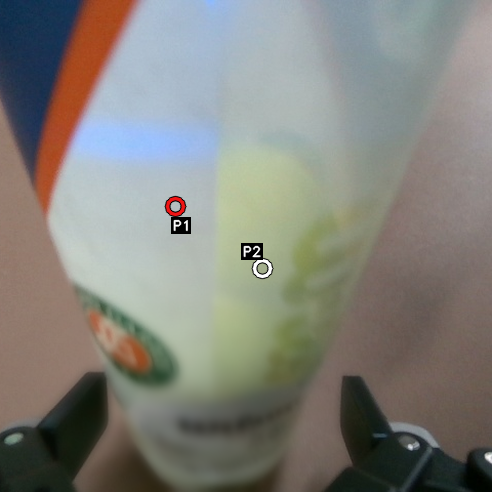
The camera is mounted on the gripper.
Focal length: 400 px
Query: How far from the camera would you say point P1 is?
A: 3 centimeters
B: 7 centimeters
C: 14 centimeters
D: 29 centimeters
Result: B
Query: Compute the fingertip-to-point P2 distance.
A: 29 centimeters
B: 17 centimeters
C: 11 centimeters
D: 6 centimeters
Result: C
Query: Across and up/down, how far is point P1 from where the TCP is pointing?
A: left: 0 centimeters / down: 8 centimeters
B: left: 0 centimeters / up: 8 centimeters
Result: B
